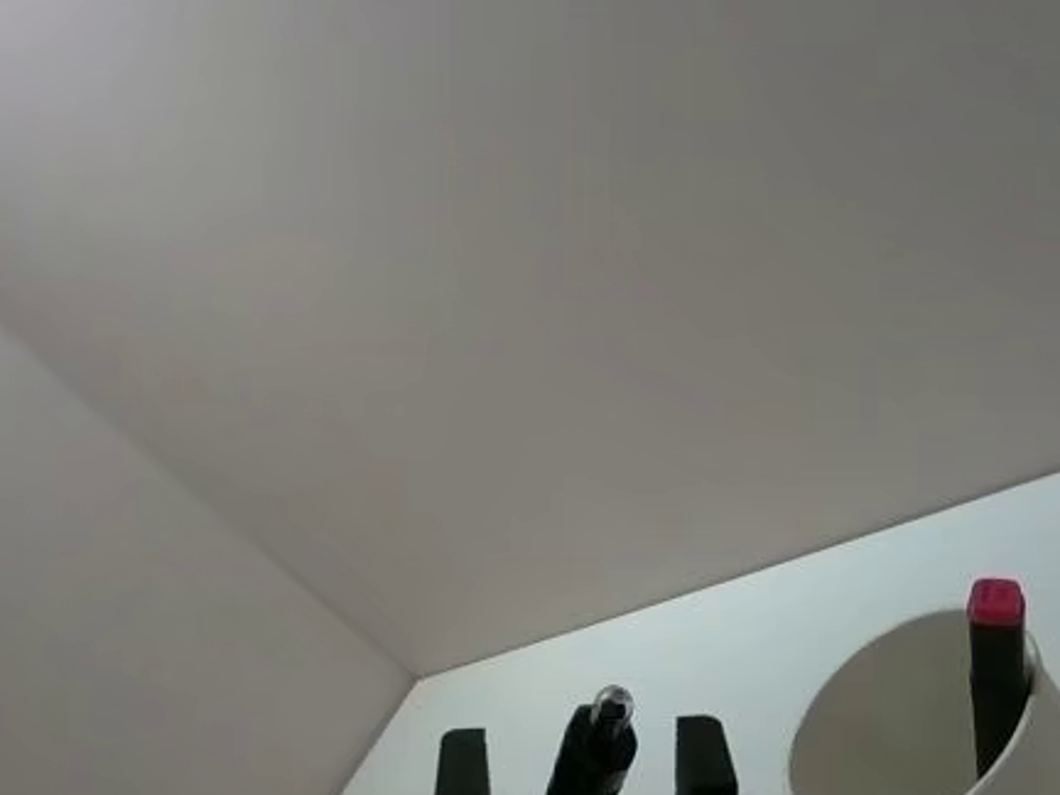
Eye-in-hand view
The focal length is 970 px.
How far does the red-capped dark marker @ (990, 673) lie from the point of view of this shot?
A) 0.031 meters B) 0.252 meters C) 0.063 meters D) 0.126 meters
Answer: B) 0.252 meters
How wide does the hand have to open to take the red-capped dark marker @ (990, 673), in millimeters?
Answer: 15 millimeters
